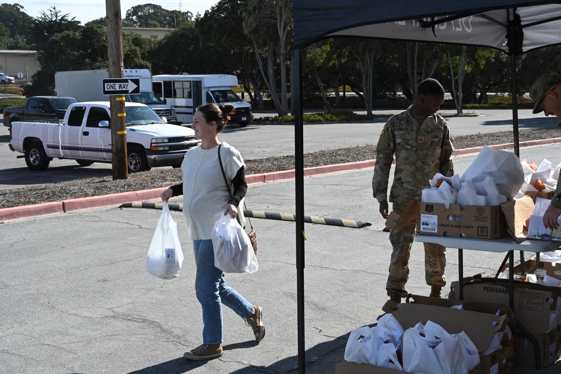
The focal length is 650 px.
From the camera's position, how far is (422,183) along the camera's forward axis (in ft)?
17.1

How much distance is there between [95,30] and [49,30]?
9277 mm

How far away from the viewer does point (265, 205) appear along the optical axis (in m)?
11.0

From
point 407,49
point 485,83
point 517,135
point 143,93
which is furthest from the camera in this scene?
point 485,83

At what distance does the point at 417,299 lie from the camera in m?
4.53

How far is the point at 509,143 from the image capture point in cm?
1905

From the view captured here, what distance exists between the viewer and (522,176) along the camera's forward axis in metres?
4.29

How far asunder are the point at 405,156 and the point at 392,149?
0.14 meters

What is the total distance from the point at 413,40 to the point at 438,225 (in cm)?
227

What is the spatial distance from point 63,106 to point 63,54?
1154 inches

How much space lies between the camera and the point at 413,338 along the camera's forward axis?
12.2 ft

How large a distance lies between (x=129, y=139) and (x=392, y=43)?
27707 millimetres

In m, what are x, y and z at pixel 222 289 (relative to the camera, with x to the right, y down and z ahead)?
(-0.44, 0.77, 4.86)

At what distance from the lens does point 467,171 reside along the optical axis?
442 centimetres

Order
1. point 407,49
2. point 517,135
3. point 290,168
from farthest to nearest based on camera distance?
point 407,49, point 290,168, point 517,135

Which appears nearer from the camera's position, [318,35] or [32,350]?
[318,35]

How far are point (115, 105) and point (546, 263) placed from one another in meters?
10.4

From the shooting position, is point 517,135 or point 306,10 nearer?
point 306,10

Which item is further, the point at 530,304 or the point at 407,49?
the point at 407,49

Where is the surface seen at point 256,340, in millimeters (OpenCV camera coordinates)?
(-192, 1204, 5082)

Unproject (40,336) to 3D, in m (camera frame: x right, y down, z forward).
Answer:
(-1.95, 1.22, 5.26)

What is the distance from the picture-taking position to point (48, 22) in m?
59.8

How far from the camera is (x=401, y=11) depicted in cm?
354
